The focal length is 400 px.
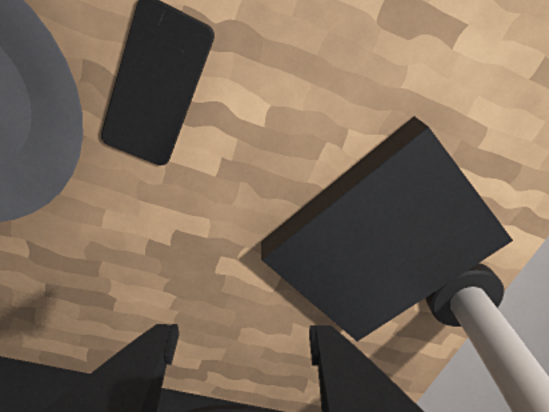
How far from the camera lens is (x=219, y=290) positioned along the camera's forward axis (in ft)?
1.610

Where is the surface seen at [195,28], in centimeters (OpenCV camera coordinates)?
(-6.9, -15.3, 35.0)

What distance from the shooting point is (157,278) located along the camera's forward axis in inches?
18.83

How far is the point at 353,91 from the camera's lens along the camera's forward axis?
0.389 metres

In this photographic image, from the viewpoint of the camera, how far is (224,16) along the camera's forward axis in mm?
355

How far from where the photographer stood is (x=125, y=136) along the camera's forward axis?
39.0cm

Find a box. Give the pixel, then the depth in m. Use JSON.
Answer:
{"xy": [385, 234], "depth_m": 0.418}

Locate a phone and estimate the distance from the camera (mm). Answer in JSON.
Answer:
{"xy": [156, 80], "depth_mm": 368}

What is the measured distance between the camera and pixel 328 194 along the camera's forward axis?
420mm

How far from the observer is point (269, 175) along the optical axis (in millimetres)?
424

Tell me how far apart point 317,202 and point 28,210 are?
29.8 centimetres

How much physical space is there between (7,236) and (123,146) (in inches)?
7.20

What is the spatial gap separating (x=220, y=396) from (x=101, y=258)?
0.278m

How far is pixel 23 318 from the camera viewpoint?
0.497 meters

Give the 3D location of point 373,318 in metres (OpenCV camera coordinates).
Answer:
(0.118, 0.133, 0.471)
